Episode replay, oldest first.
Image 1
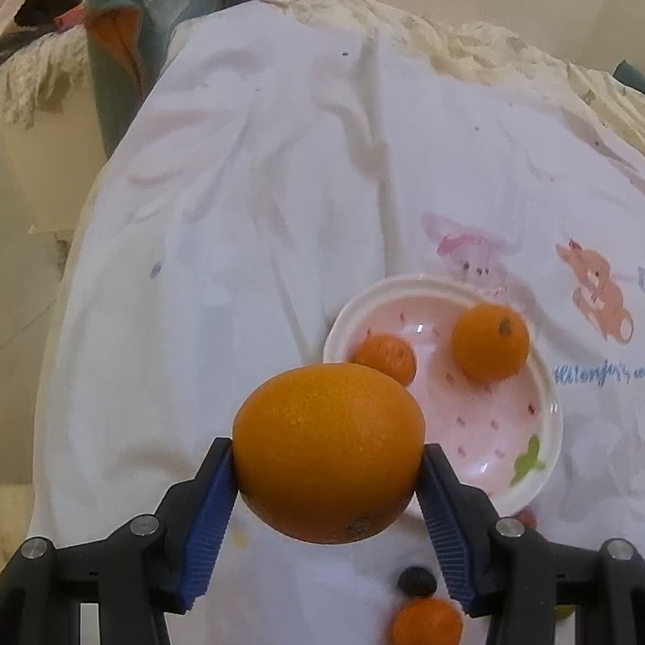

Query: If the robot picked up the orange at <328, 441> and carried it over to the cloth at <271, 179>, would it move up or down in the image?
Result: up
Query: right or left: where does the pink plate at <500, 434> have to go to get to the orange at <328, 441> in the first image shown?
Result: left
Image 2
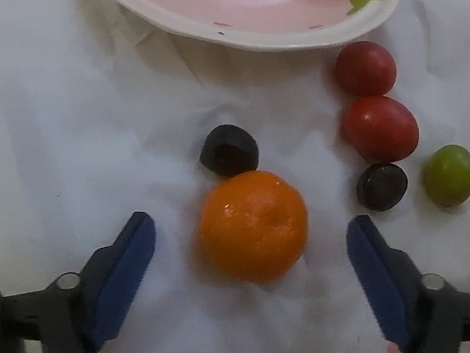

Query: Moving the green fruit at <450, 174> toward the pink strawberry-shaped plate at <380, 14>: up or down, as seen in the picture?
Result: up
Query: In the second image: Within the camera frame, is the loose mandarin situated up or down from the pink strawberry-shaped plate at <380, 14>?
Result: down
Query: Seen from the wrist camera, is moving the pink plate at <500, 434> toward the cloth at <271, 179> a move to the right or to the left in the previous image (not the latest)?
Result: left
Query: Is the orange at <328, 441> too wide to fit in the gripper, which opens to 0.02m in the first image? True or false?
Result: True.
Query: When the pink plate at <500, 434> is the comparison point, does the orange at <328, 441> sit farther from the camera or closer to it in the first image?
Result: closer
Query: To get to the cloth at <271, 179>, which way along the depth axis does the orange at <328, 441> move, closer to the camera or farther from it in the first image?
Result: farther
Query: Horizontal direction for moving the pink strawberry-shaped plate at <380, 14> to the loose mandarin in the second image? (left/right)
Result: left
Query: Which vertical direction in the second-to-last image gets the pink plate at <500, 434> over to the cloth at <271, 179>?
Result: up
